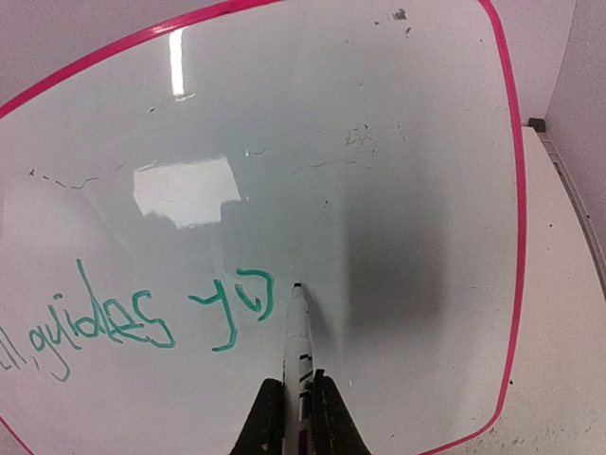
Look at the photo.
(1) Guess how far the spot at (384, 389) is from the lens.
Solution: It's about 16.2 cm away.
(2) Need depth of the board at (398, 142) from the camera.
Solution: About 12.6 cm.
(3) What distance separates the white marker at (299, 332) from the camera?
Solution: About 11.3 cm.
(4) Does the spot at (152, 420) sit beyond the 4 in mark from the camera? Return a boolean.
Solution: True
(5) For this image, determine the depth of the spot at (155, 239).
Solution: Approximately 13.3 cm.
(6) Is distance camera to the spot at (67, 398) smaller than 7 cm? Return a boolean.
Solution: False
